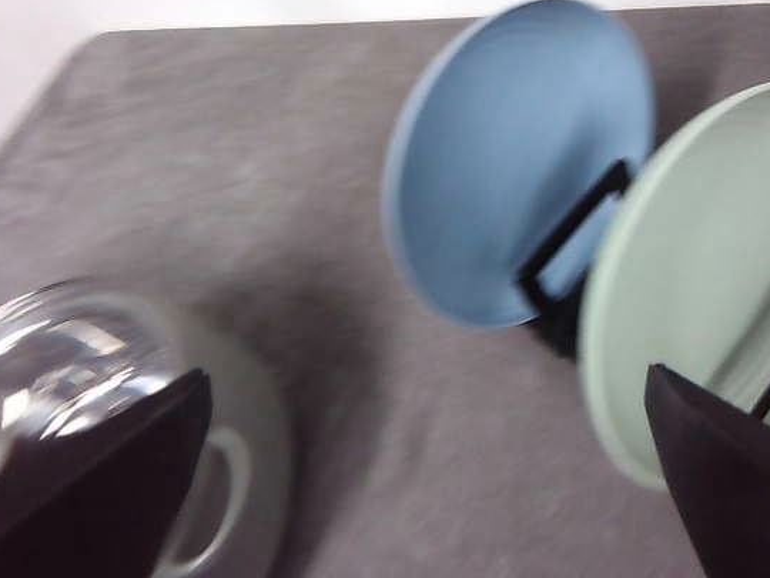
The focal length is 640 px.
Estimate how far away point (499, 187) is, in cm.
41.4
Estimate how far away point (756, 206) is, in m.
0.334
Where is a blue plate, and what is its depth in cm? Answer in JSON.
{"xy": [538, 96], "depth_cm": 40.2}
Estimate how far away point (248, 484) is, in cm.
33.6
